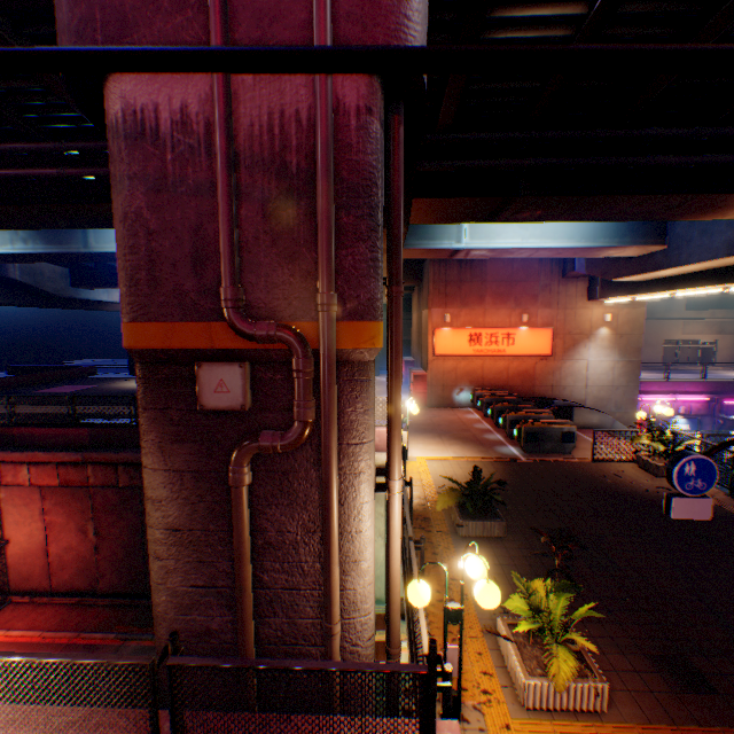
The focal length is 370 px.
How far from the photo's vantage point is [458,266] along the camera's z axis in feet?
68.7

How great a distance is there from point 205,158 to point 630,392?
24581 mm

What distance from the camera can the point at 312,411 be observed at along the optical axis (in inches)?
167

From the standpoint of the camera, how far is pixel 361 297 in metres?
4.35

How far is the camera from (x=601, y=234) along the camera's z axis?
43.3 ft

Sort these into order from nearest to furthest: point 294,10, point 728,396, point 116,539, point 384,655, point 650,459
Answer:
1. point 294,10
2. point 384,655
3. point 650,459
4. point 116,539
5. point 728,396

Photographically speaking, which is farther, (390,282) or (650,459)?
(650,459)

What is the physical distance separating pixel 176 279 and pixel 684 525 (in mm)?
12026

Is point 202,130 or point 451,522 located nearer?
point 202,130

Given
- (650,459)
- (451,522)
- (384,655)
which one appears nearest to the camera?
(384,655)

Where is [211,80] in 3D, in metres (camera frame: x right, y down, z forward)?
(-1.73, -3.19, 4.09)

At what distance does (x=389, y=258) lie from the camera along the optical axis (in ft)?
15.6

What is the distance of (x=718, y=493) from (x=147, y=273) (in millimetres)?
14989

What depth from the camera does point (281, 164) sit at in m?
4.16

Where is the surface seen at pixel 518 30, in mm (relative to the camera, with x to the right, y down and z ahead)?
(2370, -5249, 5723)

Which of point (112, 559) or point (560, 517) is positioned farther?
point (112, 559)

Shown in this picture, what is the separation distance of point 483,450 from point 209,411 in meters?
12.1

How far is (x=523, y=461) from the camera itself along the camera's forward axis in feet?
43.2

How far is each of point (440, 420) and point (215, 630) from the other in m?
15.2

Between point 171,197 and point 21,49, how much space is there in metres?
4.18

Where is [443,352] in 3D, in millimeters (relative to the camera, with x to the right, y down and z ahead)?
(4432, -833, 21328)

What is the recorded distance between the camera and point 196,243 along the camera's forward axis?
4.30 meters

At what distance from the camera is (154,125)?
13.7 ft
